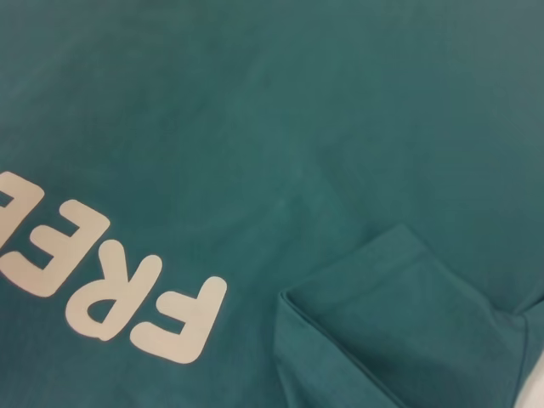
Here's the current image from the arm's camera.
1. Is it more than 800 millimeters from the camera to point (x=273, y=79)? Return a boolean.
False
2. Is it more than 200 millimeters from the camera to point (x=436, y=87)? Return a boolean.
True
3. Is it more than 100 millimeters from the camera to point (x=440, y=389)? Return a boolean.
True
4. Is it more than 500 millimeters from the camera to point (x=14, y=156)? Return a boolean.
False
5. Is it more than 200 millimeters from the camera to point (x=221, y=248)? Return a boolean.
True
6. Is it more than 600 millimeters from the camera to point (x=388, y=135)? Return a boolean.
False
